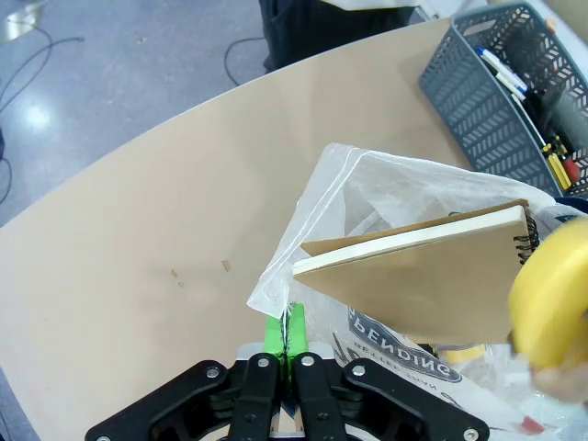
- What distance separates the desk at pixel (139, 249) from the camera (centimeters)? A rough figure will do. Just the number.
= 35
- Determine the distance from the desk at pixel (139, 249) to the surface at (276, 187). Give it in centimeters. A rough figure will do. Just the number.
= 17
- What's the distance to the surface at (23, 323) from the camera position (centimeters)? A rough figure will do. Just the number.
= 32
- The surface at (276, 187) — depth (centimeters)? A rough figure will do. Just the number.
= 38
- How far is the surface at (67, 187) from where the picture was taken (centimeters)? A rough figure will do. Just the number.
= 35
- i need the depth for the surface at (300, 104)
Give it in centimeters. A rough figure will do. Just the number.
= 40
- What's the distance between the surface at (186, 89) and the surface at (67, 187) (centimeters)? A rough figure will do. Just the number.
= 119
